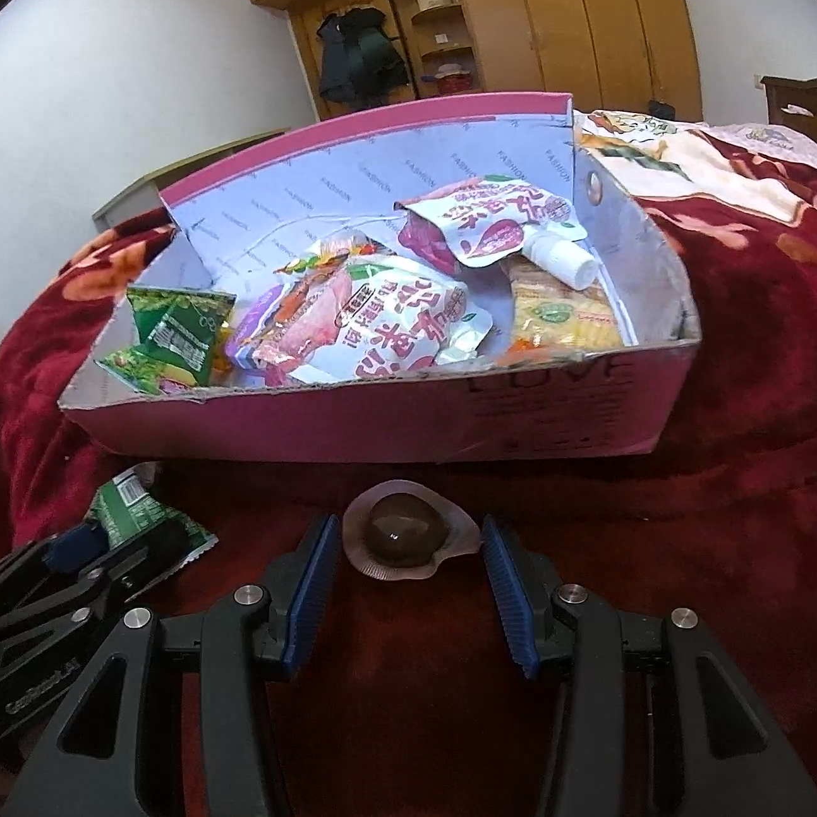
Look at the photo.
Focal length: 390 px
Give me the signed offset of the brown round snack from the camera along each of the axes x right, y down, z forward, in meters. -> -0.002, 0.034, 0.119
